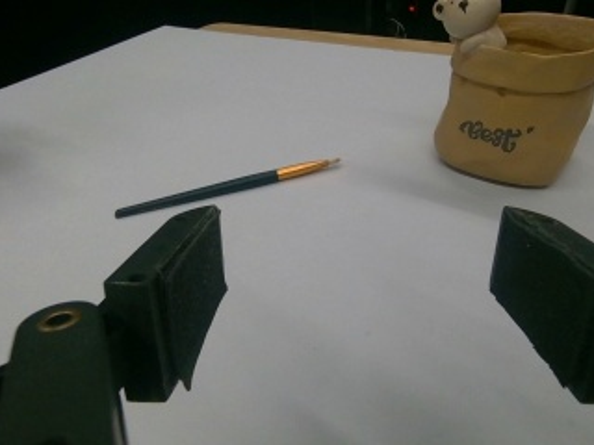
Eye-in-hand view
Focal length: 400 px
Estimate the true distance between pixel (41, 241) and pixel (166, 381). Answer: 22.8 cm.
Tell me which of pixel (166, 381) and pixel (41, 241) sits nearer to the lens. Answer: Pixel (166, 381).
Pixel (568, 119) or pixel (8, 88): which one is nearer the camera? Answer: Pixel (568, 119).
